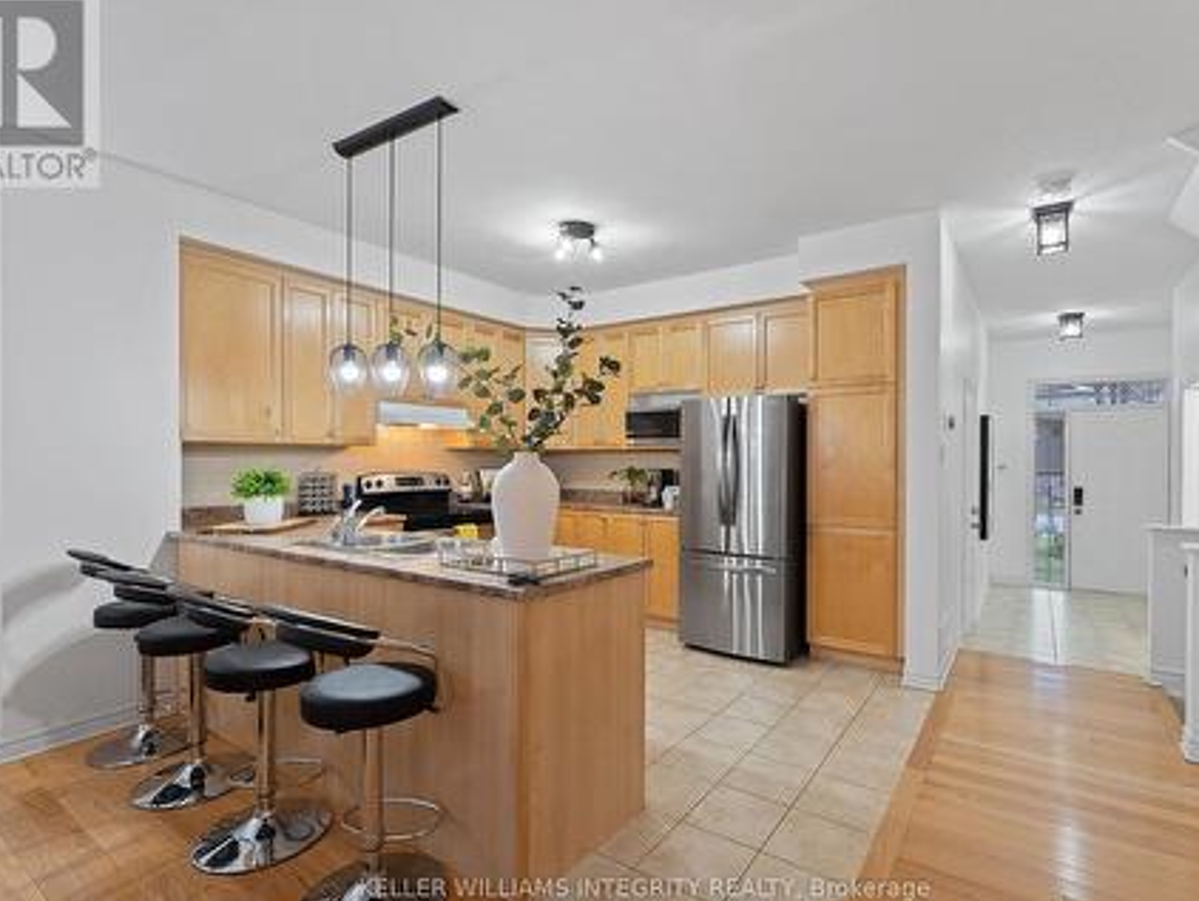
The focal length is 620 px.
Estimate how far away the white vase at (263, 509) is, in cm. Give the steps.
Opposite edges: (242, 511), (285, 511)
Actual size ~ 24.2 cm
Apparent size = 285 - 242 = 43 px
Depth = focal length * actual size / apparent size = 620 * 24.2 / 43 = 348.9 cm
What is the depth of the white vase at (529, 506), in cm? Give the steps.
Opposite edges: (525, 451), (525, 561)
Actual size ~ 39.3 cm
Apparent size = 561 - 451 = 110 px
Depth = focal length * actual size / apparent size = 620 * 39.3 / 110 = 221.5 cm
